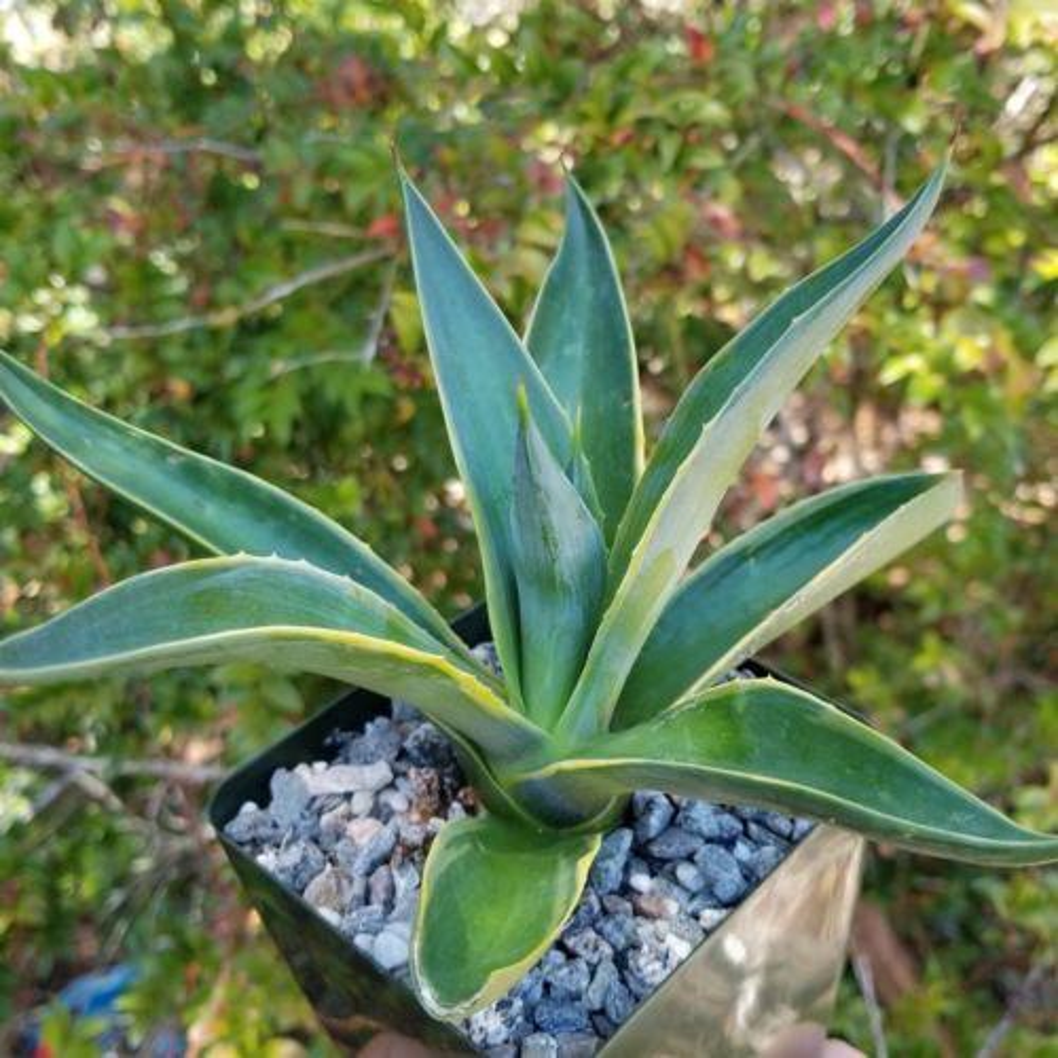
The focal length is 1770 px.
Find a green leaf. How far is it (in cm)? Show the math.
Position in the image: (722, 451)
Edges: (561, 731), (942, 168)
Size in the image = √((942 − 561)² + (731 − 168)²) = 680 px
Actual size ≈ 10.8 cm
Distance = focal length × actual size / size in the image = 1770 × 10.8 / 680 = 28.1 cm
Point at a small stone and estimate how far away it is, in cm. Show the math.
Position in the image: (350, 779)
Edges: (305, 783), (392, 773)
Size in the image = √((392 − 305)² + (783 − 773)²) = 88 px
Actual size ≈ 1.6 cm
Distance = focal length × actual size / size in the image = 1770 × 1.6 / 88 = 32.2 cm
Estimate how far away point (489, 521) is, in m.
0.31
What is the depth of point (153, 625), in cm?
25.1
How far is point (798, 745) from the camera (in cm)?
26.9
